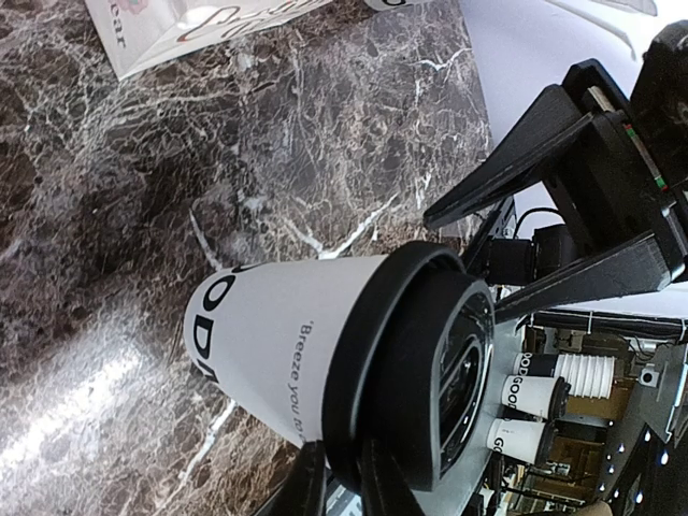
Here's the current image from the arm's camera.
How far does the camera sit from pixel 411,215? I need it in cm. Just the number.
32

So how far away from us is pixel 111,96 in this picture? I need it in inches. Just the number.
5

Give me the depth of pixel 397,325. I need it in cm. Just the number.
9

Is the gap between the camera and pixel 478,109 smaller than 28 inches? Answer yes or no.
yes

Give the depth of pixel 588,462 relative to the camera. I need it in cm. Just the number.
314

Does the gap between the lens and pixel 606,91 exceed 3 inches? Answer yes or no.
yes

